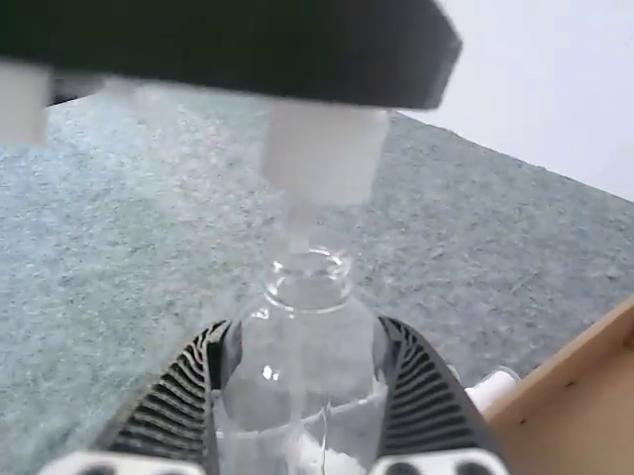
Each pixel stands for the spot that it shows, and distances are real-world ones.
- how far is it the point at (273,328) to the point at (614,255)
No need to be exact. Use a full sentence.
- The estimated distance from the point at (614,255) to the point at (273,328) is 34 centimetres.
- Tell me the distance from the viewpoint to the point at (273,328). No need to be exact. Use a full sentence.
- The point at (273,328) appears at a camera distance of 12 centimetres.
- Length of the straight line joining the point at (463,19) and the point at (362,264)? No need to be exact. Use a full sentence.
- Going straight from the point at (463,19) to the point at (362,264) covers 29 centimetres.
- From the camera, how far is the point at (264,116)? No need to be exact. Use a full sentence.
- The estimated depth of the point at (264,116) from the camera is 54 centimetres.
